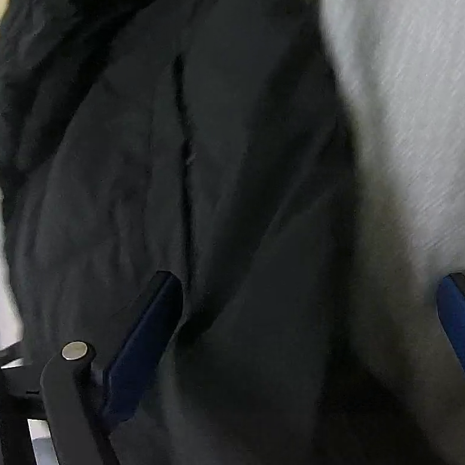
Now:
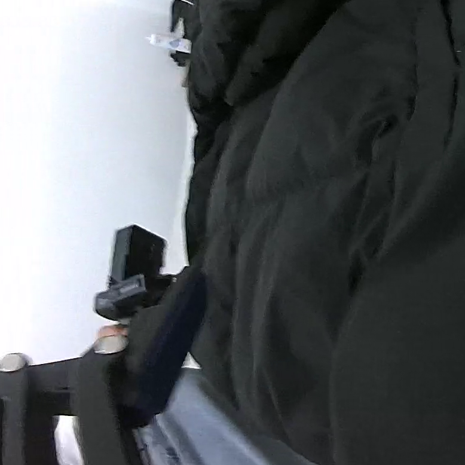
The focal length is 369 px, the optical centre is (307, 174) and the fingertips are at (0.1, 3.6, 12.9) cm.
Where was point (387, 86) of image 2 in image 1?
[130, 156]
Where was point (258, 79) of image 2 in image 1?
[41, 146]
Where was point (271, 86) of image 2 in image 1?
[52, 152]
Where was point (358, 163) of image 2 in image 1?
[108, 232]
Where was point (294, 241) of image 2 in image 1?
[78, 308]
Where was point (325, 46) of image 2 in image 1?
[88, 113]
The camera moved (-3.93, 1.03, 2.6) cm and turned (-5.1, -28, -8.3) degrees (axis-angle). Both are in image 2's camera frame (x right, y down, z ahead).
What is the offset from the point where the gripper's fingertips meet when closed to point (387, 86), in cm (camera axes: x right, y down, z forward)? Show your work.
Match in image 1: (130, 156)
Lens distortion: too large to triangulate
Estimated depth ~ 18.4 cm
Right of the camera ~ 4.1 cm
Down from the camera ~ -4.5 cm
Offset = (right, down, depth) - fingertips = (4.1, -4.5, 18.4) - (0.1, 3.6, 12.9) = (4.0, -8.1, 5.5) cm
Between the fingers? no
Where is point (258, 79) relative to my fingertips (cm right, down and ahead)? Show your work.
Match in image 1: (41, 146)
Lens distortion: too large to triangulate
Estimated depth ~ 35.5 cm
Right of the camera ~ -4.9 cm
Down from the camera ~ -9.4 cm
Offset = (right, down, depth) - fingertips = (-4.9, -9.4, 35.5) - (0.1, 3.6, 12.9) = (-5.0, -13.0, 22.6) cm
Between the fingers? no
